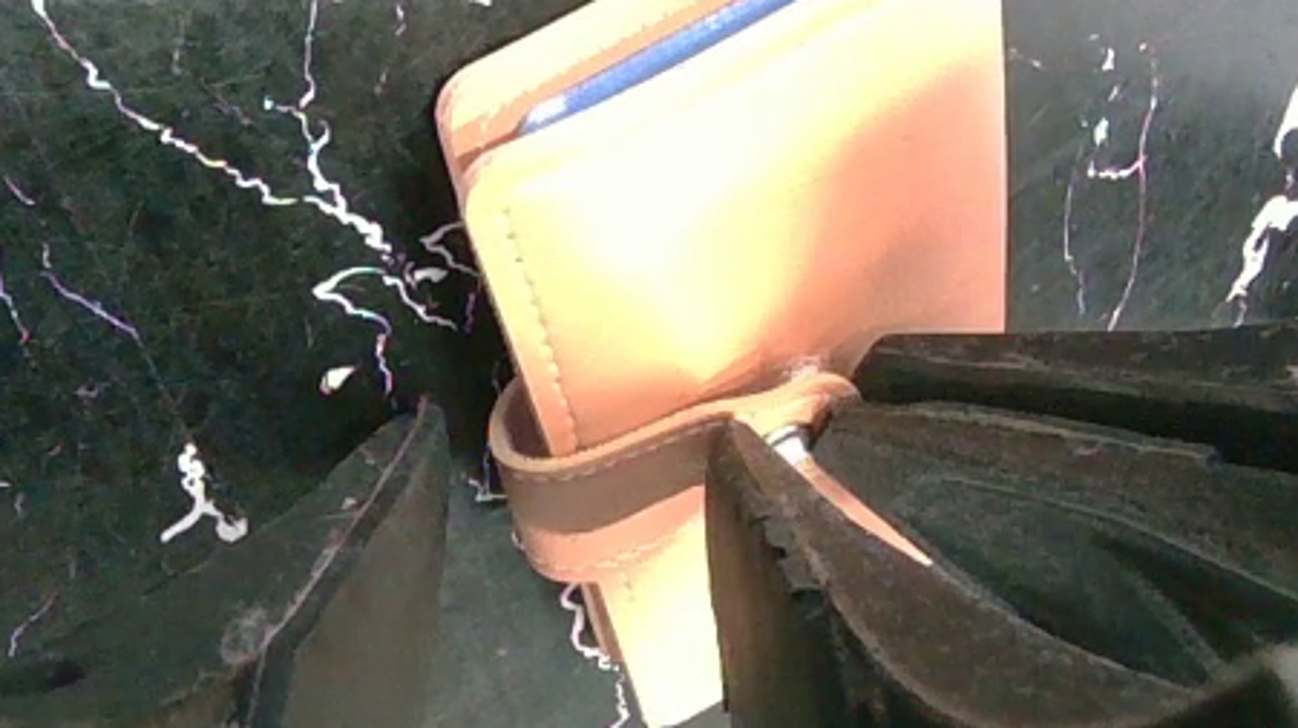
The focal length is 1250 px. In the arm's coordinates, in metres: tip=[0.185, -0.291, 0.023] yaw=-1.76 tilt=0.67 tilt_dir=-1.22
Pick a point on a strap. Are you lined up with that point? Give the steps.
Strap: pixel (611, 499)
Where the gripper would land if lowered straight down: (565, 433)
Error right in the picture ≈ 0.001 m
Error up in the picture ≈ -0.005 m
Picture right, in the arm's axes = (cos(yaw), sin(yaw)) = (cos(-1.76), sin(-1.76)) = (-0.188, -0.982)
Picture up, in the arm's axes = (-sin(yaw), cos(yaw)) = (0.982, -0.188)
Move = error right × picture right + error up × picture up = 0.001 × (-0.188, -0.982) + (-0.005) × (0.982, -0.188) = (-0.005, 0.000) m
Target = tip + move = (0.185, -0.291) + (-0.005, 0.000) = (0.180, -0.291) m
Length of the move = √((-0.005)² + 0.000²) = 0.005 m
Lined up (within 0.02 m)? 0.005 < 0.02, so yes
